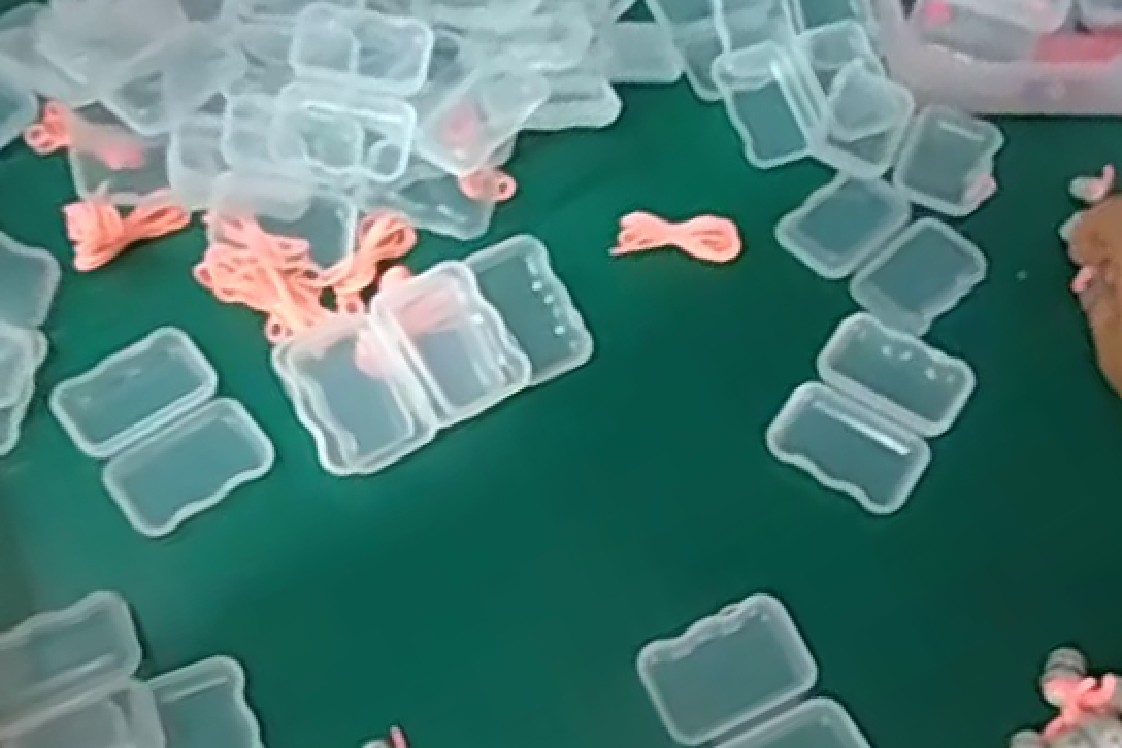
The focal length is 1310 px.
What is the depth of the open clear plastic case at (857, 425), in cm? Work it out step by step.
Opposite edges: (914, 337), (824, 486)
Actual size ≈ 6.8 cm
Apparent size = √((914 − 824)² + (486 − 337)²) = 174 px
Depth = focal length × actual size ÷ apparent size = 1310 × 6.8 ÷ 174 = 51.2 cm
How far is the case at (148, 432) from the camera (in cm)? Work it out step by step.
Opposite edges: (109, 355), (215, 505)
Actual size ≈ 6.9 cm
Apparent size = √((215 − 109)² + (505 − 355)²) = 184 px
Depth = focal length × actual size ÷ apparent size = 1310 × 6.9 ÷ 184 = 49.1 cm
